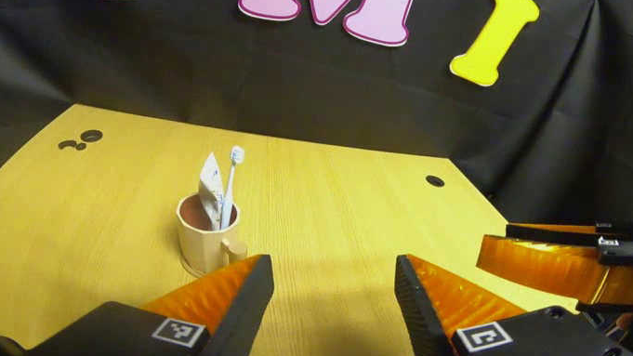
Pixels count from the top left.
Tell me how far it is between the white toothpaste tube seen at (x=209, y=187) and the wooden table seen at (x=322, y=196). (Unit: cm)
30.4 cm

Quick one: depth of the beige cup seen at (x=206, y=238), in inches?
12.5 in

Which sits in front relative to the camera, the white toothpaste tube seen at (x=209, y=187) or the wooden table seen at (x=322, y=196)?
the white toothpaste tube

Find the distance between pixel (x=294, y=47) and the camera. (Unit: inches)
21.7 in

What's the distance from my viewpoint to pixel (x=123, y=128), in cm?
58.8 cm

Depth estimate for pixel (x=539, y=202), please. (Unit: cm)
82.1 cm

